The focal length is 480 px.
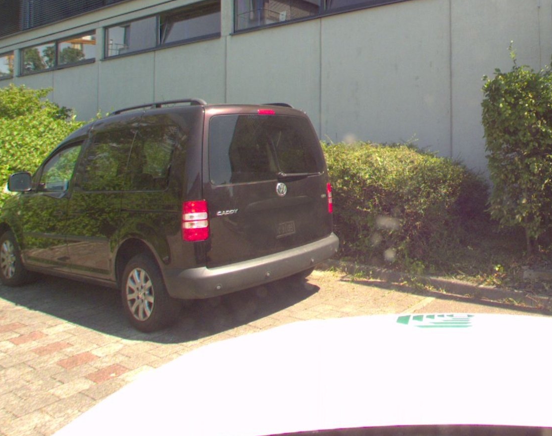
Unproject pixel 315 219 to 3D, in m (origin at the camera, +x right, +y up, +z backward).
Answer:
(0.39, -0.02, -4.82)

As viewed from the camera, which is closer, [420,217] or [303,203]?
[303,203]

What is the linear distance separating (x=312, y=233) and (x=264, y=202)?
524 mm

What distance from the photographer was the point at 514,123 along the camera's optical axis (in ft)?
14.4

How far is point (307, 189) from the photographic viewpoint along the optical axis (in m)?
4.65

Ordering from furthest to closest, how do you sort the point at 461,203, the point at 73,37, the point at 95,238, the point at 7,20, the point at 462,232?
the point at 7,20 > the point at 73,37 > the point at 461,203 > the point at 462,232 > the point at 95,238

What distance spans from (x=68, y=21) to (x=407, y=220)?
49.0 ft

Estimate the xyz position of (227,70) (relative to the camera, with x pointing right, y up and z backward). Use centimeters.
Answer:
(-105, 328, -1136)

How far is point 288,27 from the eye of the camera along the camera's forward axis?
9.84 metres

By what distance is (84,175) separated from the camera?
17.2 feet

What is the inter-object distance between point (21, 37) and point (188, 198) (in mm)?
18140

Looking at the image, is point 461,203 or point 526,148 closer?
point 526,148

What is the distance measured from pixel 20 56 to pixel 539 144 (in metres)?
19.6

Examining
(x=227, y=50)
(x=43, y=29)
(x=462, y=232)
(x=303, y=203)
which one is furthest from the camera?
(x=43, y=29)

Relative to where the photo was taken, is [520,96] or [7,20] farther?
[7,20]

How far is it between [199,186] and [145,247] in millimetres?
998

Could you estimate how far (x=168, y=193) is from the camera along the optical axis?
4.11 m

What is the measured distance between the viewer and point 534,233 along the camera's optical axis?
4.46m

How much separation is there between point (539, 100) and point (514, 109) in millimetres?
295

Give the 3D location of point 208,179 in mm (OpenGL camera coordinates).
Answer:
(-487, 317, -4178)

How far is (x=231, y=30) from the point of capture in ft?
36.7

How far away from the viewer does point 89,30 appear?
1572 centimetres

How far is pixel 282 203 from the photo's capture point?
4.50 meters
